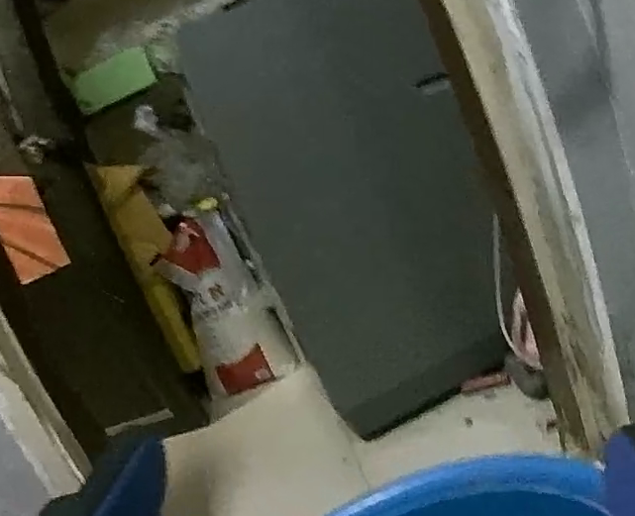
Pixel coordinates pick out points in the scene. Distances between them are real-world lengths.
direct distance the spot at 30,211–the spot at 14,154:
15.1cm
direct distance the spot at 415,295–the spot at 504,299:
17.7cm
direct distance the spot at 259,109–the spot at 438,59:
33.6cm
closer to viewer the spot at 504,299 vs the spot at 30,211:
the spot at 504,299
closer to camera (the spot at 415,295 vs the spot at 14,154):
the spot at 415,295
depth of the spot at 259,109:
99.9cm
